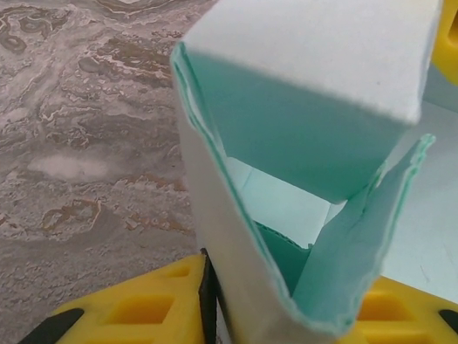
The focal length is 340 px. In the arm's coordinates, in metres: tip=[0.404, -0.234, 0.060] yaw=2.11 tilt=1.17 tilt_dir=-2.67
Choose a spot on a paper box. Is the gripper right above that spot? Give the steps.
Paper box: pixel (320, 42)
Going straight down, the gripper lands at: (243, 318)
Gap right in the image: about 0.002 m
Gap up in the image: about 0.016 m
Image right, in the arm's axes = (cos(yaw), sin(yaw)) = (cos(2.11), sin(2.11)) = (-0.513, 0.858)
Image up, in the arm's axes = (-sin(yaw), cos(yaw)) = (-0.858, -0.513)
Move = gap right * image right + gap up * image up = 0.002 * (-0.513, 0.858) + 0.016 * (-0.858, -0.513) = (-0.015, -0.006) m
Goal = tip + move = (0.404, -0.234) + (-0.015, -0.006) = (0.389, -0.240) m
Length of the move = sqrt((-0.015)^2 + (-0.006)^2) = 0.016 m
Lined up (within 0.02 m)? 0.016 < 0.02, so yes
